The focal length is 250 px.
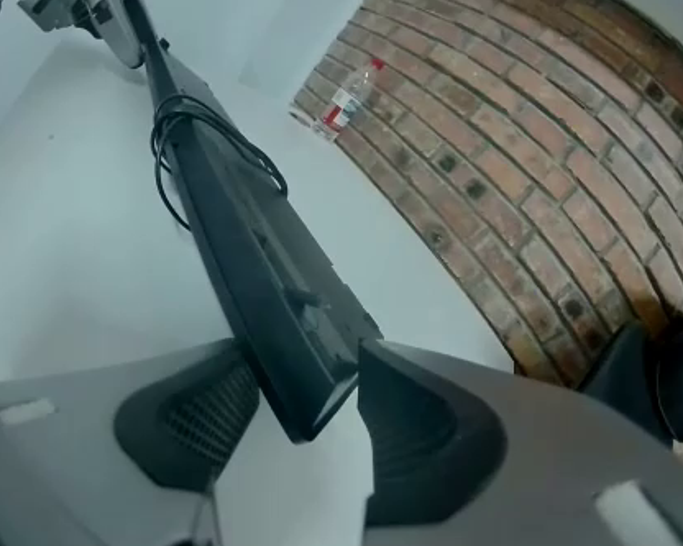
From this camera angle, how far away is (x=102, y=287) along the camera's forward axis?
0.313 ft

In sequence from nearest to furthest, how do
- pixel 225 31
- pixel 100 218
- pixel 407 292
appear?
pixel 100 218 < pixel 407 292 < pixel 225 31

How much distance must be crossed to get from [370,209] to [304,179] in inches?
5.49

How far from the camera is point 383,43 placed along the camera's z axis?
0.463m

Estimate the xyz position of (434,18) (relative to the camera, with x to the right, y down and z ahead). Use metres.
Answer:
(0.243, -0.573, 0.385)

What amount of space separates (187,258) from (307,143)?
1.285 ft

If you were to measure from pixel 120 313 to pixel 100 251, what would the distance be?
0.132 feet

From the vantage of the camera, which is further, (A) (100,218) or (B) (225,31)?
(B) (225,31)

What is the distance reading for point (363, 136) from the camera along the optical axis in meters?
0.544

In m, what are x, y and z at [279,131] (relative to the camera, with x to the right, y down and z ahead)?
(-0.108, -0.252, 0.390)

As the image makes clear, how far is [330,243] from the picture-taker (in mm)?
270

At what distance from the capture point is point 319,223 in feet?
0.920

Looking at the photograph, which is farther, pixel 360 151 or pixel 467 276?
pixel 360 151

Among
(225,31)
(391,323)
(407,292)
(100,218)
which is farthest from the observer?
(225,31)

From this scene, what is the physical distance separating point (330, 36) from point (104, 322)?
830 millimetres

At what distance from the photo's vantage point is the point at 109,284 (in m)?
0.099

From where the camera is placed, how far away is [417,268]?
0.397 m

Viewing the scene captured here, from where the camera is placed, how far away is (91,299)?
8.8cm

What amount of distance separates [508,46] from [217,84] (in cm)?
60.4

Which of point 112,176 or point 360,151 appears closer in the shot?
point 112,176

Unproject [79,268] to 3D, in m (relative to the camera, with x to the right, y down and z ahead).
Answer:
(-0.131, 0.005, 0.088)

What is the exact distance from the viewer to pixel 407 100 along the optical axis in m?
0.470

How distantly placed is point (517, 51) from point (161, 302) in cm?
67.4
